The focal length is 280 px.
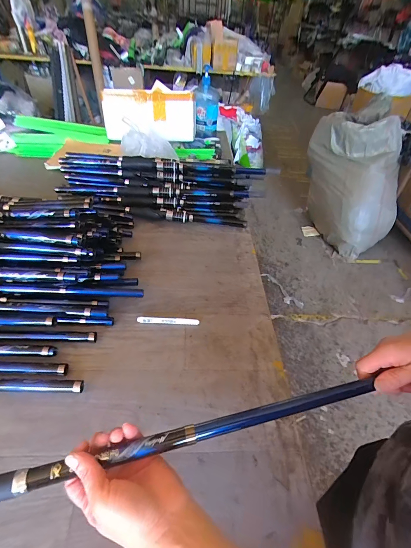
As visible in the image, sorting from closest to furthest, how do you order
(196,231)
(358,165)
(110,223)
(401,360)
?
(401,360) < (110,223) < (196,231) < (358,165)

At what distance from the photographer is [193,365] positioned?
0.503m

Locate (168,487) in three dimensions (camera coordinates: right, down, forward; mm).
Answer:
(-35, 206, 271)

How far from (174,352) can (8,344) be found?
0.281 m

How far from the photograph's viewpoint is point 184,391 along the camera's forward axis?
0.468 metres

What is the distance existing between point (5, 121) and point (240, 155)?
79.41 inches

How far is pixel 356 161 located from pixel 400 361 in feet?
6.090

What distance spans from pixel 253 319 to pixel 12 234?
1.588ft

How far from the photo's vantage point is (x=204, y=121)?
117.9cm

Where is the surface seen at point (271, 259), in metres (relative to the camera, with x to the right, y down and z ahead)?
(0.446, -0.094, 1.909)

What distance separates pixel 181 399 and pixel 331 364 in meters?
1.186

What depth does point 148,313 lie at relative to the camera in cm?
57.6

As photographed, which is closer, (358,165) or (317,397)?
(317,397)

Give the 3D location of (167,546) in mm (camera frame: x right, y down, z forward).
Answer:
(-31, 224, 230)

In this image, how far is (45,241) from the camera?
518 millimetres

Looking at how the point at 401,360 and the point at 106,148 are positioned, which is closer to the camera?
the point at 401,360

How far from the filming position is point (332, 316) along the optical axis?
1.591 meters

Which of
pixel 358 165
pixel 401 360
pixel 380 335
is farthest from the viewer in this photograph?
pixel 358 165

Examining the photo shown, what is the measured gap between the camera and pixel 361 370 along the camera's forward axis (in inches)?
14.45

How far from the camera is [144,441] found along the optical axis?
0.980ft

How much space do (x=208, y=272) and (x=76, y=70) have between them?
2.430 metres

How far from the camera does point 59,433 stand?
41.1 cm
